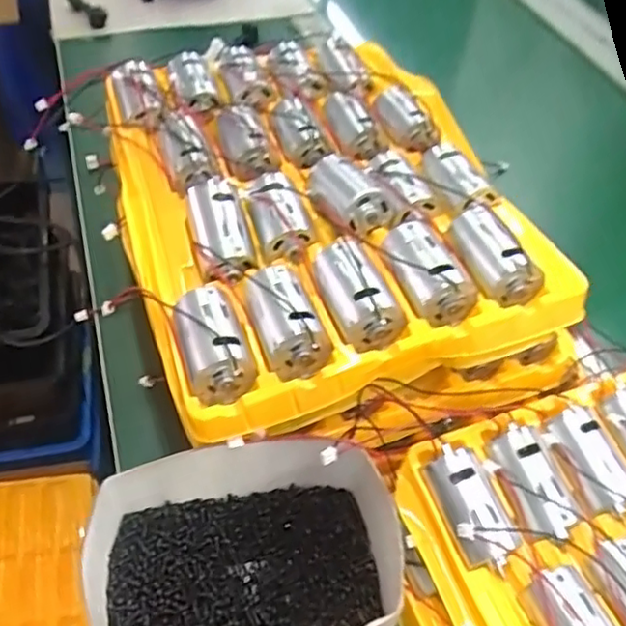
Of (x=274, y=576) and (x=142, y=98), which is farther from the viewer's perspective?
(x=142, y=98)

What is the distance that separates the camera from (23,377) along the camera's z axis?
0.756 meters

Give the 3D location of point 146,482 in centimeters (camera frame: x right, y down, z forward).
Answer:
(-9.0, 9.2, 34.2)

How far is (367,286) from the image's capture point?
0.335 metres

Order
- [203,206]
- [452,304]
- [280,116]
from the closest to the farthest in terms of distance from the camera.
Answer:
[452,304]
[203,206]
[280,116]

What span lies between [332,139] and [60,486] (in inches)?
24.98

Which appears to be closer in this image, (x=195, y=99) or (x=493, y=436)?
(x=493, y=436)

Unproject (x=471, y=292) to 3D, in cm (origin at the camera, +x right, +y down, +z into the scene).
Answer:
(8.6, -1.1, 34.3)

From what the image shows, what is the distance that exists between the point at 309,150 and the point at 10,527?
2.175ft

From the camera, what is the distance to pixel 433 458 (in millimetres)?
359

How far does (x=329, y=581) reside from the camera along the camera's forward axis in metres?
0.357

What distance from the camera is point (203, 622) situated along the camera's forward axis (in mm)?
337

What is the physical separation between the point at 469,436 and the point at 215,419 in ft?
0.499

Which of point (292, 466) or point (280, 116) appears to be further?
point (280, 116)

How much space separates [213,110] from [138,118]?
5.5cm

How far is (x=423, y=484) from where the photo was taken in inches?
14.03

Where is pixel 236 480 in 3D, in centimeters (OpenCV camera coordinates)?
(-4.5, 9.9, 37.1)

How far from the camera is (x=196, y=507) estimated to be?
1.229ft

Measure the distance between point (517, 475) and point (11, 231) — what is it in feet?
2.360

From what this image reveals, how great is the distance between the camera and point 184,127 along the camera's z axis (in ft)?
1.441

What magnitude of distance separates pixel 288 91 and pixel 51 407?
1.797 feet

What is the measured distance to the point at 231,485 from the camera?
37.3cm

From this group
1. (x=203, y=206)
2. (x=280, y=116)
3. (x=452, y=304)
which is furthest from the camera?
(x=280, y=116)
